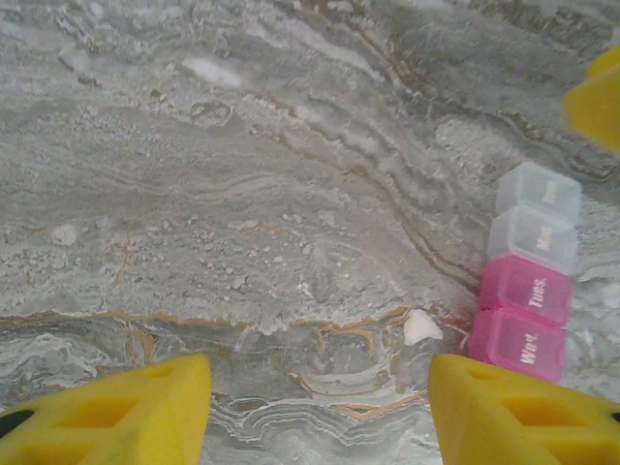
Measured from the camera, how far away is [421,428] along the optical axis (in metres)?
0.186

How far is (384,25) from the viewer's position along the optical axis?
0.807ft

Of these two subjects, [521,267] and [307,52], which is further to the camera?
[307,52]

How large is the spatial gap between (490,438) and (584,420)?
1.5cm

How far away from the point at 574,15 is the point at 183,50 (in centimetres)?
29.0

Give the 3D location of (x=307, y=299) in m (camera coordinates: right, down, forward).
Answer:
(-0.004, 0.033, 0.190)

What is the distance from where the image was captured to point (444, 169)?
0.227m

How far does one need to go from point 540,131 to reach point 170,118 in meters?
0.232

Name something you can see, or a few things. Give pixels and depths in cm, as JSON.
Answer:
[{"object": "small white pill", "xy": [420, 328], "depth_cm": 19.9}, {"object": "pill box", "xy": [531, 275], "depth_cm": 19.4}]

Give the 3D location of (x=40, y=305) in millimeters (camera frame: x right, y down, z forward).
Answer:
(-121, 32, 165)

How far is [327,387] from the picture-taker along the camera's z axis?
18.2 centimetres

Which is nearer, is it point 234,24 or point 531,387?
point 531,387

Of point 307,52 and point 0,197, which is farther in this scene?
point 307,52

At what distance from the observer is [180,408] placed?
0.076 m

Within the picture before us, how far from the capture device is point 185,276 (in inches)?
7.14

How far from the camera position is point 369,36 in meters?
0.242

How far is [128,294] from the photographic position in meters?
0.174

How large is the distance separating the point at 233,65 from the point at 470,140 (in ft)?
0.491
